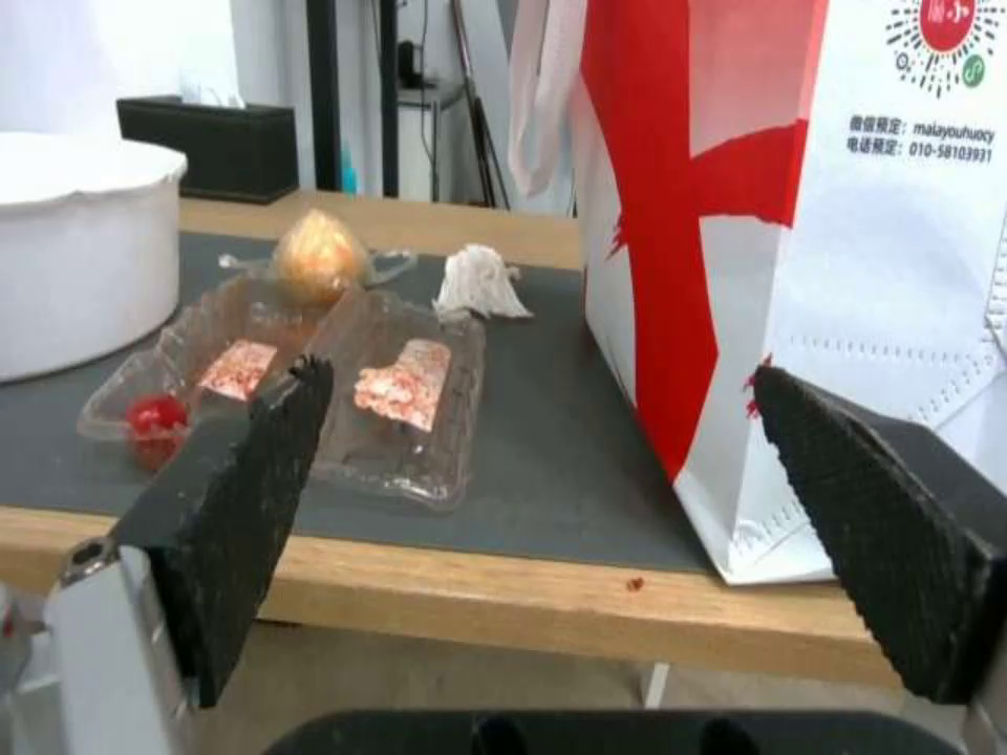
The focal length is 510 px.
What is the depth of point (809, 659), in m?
0.257
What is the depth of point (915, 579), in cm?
7.8
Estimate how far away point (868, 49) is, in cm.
19.9
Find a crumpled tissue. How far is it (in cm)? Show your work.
Position in the image: (477, 283)
Edges: (481, 244), (482, 315)
Size in pixels = √((482 − 481)² + (315 − 244)²) = 71 px
Real size ≈ 7.5 cm
Depth = focal length × real size ÷ size in pixels = 510 × 7.5 ÷ 71 = 53.9 cm
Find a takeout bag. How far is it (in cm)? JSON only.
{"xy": [838, 240], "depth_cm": 22.1}
